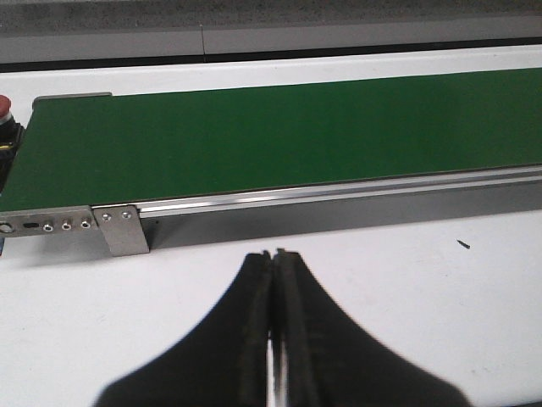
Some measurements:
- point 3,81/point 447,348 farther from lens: Point 3,81
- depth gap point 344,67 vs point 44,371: 11.4 inches
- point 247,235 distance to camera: 15.9 inches
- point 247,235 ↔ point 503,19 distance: 20.3 inches
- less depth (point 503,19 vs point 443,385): Point 443,385
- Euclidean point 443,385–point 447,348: 12.3 inches
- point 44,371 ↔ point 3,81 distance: 16.2 inches
